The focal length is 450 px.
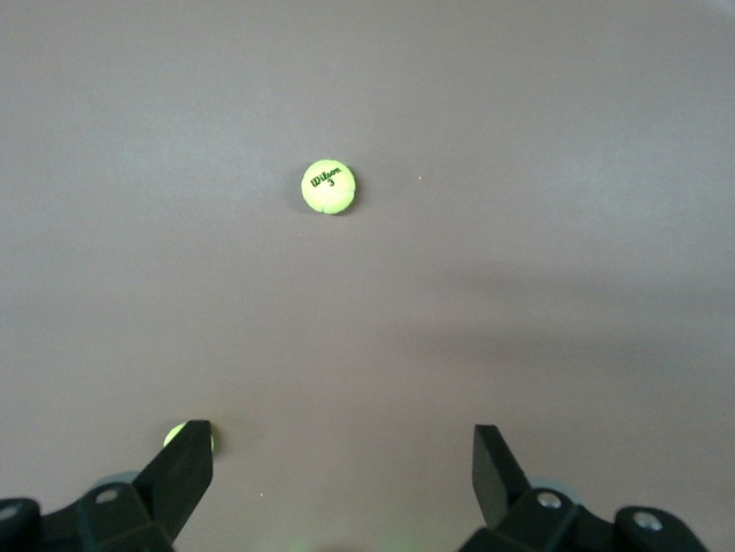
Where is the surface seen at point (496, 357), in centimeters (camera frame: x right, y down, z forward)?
(18.2, 11.0, 64.4)

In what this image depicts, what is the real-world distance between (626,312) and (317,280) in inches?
17.48

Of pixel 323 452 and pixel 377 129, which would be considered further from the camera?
pixel 323 452

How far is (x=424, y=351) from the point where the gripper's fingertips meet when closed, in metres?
0.49

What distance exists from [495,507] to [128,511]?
0.10 m

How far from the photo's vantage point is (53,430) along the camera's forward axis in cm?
66.7

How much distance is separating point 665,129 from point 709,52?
0.349 feet

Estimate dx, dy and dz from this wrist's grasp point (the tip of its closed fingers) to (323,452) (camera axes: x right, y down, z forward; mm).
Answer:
(-62, 196, 506)

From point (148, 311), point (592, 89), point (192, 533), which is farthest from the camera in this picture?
point (192, 533)

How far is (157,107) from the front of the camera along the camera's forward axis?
1.949 feet

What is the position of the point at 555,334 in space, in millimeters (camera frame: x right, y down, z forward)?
(265, 76, 638)

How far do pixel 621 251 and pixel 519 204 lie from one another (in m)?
0.16

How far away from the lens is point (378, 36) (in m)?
0.58

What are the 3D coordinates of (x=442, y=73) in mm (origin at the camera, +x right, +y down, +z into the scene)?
(95, -274, 585)

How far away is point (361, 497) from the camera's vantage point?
2.234 ft

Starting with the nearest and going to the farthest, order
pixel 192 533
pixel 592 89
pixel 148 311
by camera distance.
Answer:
1. pixel 592 89
2. pixel 148 311
3. pixel 192 533

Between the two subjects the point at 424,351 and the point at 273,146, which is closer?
the point at 273,146

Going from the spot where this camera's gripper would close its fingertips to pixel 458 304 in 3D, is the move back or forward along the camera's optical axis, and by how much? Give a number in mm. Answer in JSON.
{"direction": "forward", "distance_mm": 469}

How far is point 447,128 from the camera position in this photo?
23.45 inches

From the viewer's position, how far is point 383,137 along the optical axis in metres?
0.60

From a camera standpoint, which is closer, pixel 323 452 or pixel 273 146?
pixel 273 146

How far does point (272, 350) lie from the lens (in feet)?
2.12

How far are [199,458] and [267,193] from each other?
0.50 metres

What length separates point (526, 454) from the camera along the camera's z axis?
66.6 cm

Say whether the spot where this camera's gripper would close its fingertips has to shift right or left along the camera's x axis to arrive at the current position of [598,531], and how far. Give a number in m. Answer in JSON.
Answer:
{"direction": "right", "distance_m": 0.064}

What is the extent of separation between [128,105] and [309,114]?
24.5 cm

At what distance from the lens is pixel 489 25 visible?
1.889 feet
